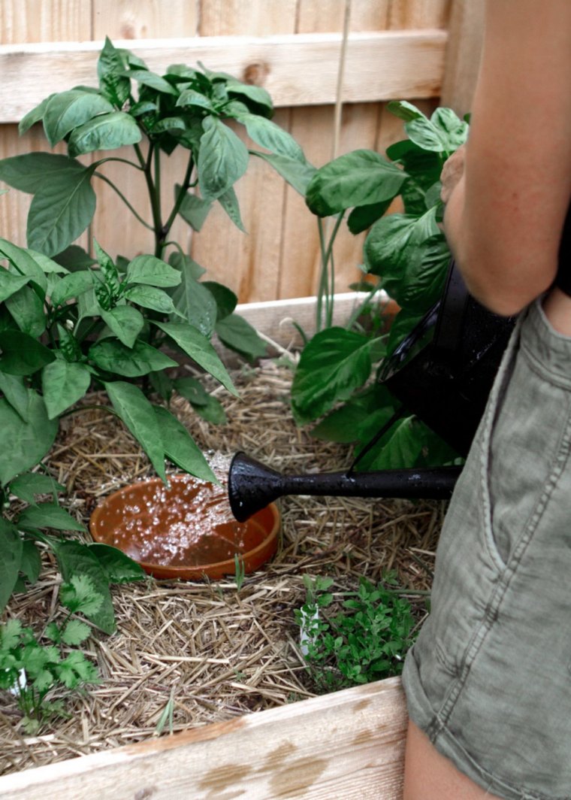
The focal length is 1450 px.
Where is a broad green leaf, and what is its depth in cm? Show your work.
Position in the image: (352, 183)
Opposite edges: (306, 196), (401, 170)
Size in pixels = sqrt((401 - 306)^2 + (196 - 170)^2) = 98 px
True size ≈ 13.2 cm
Depth = focal length * true size / size in pixels = 1450 * 13.2 / 98 = 195.3 cm
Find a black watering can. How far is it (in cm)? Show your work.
Position in the image: (420, 394)
Opposite edges: (240, 521), (513, 319)
Size in pixels = sqrt((513 - 240)^2 + (521 - 319)^2) = 340 px
True size ≈ 38.8 cm
Depth = focal length * true size / size in pixels = 1450 * 38.8 / 340 = 165.5 cm
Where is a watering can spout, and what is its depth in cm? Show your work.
Position in the image: (346, 483)
Opposite edges: (228, 486), (455, 482)
Size in pixels = sqrt((455 - 228)^2 + (486 - 482)^2) = 227 px
True size ≈ 28.2 cm
Depth = focal length * true size / size in pixels = 1450 * 28.2 / 227 = 180.1 cm
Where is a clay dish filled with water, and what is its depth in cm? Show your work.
Position in the image: (184, 528)
Opposite edges: (91, 514), (276, 543)
Size in pixels = sqrt((276 - 91)^2 + (543 - 514)^2) = 187 px
True size ≈ 25.8 cm
Depth = focal length * true size / size in pixels = 1450 * 25.8 / 187 = 200.1 cm
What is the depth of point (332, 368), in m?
2.03
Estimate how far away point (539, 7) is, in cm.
119.6
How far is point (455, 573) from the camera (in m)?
1.43
